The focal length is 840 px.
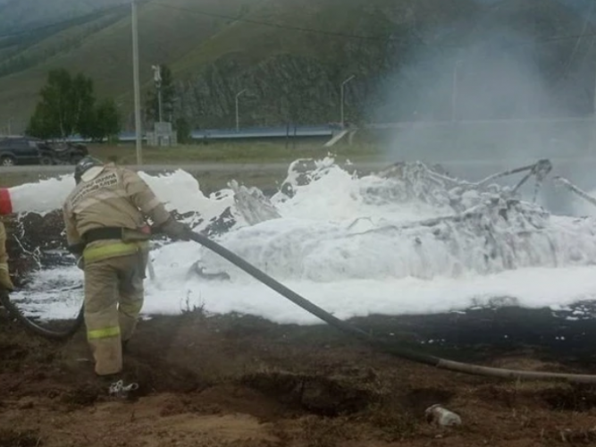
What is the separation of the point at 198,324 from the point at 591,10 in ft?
173

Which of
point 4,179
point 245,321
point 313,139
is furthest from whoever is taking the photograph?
point 313,139

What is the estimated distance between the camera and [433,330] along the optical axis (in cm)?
810

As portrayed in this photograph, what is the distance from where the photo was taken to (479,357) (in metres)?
7.22

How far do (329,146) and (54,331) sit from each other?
1769 inches

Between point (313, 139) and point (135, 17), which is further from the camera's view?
point (313, 139)

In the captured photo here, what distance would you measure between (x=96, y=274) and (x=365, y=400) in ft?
7.49

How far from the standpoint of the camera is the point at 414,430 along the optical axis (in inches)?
208

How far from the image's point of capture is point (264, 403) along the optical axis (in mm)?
6070

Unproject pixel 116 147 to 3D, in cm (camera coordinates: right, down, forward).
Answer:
(-1267, -533, 5828)

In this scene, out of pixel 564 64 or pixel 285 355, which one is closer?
pixel 285 355

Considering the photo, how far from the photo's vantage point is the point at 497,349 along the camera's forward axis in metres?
7.46

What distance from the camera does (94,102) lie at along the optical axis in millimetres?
66277

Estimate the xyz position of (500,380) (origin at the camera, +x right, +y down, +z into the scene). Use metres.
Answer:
(1.55, 1.20, 6.52)

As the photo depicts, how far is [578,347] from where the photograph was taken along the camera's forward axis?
24.7 ft

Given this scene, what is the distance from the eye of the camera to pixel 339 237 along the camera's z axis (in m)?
10.2

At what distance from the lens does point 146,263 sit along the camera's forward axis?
6.91 m

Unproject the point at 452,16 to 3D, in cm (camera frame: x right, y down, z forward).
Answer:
(1326, -1777, 7262)

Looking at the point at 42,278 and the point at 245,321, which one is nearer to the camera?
the point at 245,321

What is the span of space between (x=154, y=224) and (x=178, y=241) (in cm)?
545

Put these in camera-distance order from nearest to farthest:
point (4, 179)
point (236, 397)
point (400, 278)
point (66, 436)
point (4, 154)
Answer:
point (66, 436), point (236, 397), point (400, 278), point (4, 179), point (4, 154)

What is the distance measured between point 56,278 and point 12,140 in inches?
1355

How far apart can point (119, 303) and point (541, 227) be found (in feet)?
19.4
